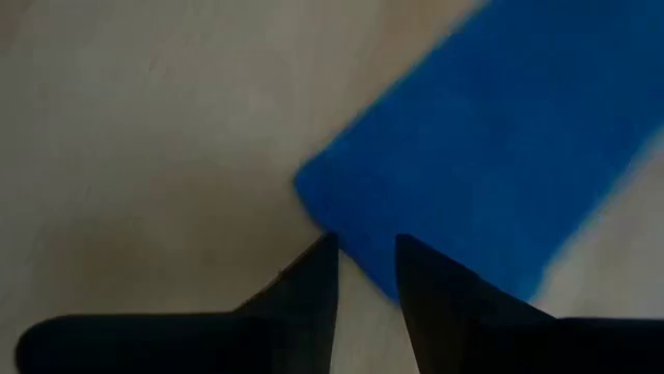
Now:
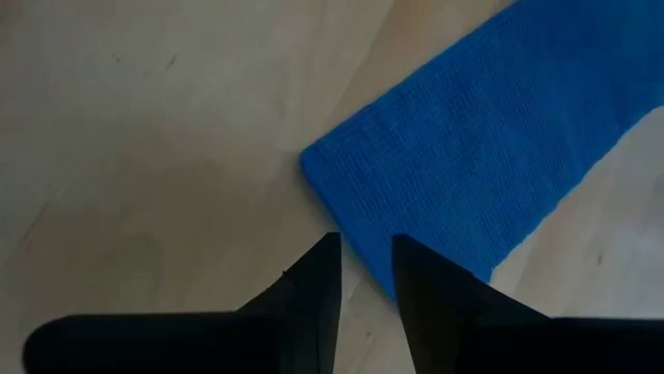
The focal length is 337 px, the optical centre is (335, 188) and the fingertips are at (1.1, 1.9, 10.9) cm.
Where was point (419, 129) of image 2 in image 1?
[431, 123]
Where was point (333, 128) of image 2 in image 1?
[334, 136]
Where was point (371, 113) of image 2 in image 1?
[377, 112]
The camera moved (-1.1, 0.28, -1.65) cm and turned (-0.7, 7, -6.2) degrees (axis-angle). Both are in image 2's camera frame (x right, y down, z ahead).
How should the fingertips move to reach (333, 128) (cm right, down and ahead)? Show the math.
Match in image 1: (334, 136)
Lens distortion: small
Without the rotation = (334, 136) rotated by (0.7, -7, 6.2) degrees = (299, 129)
Shift in x = 299 − 333 = -34 px
Pixels from centre = 299 − 335 = -36 px
Depth = (focal length × move right − pixels from centre × move ahead) ÷ shift = (337 × (-1.1) − (-36) × (-1.65)) ÷ (-34) = (-370.7 − 59.4) ÷ (-34) = -430.1 ÷ (-34) = 12.7 cm
Right of the camera = (x − centre x) × depth ÷ focal length = (333 − 335) × 12.7 ÷ 337 = -0.1 cm
Down from the camera = (y − centre y) × depth ÷ focal length = (128 − 188) × 12.7 ÷ 337 = -2.3 cm
From the fingertips = (right, down, depth) − fingertips = (-0.1, -2.3, 12.7) − (1.1, 1.9, 10.9) = (-1.2, -4.2, 1.8) cm
Would closing now pinch that exact spot? no
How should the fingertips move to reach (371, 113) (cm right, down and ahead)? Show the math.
Match in image 1: (377, 112)
Lens distortion: small
Without the rotation = (377, 112) rotated by (0.7, -7, 6.2) degrees = (344, 111)
Shift in x = 344 − 371 = -27 px
Pixels from centre = 344 − 335 = 9 px
Depth = (focal length × move right − pixels from centre × move ahead) ÷ shift = (337 × (-1.1) − 9 × (-1.65)) ÷ (-27) = (-370.7 − (-14.85)) ÷ (-27) = -355.85 ÷ (-27) = 13.2 cm
Right of the camera = (x − centre x) × depth ÷ focal length = (371 − 335) × 13.2 ÷ 337 = 1.4 cm
Down from the camera = (y − centre y) × depth ÷ focal length = (113 − 188) × 13.2 ÷ 337 = -2.9 cm
From the fingertips = (right, down, depth) − fingertips = (1.4, -2.9, 13.2) − (1.1, 1.9, 10.9) = (0.3, -4.8, 2.3) cm
Would closing now pinch that exact spot? no
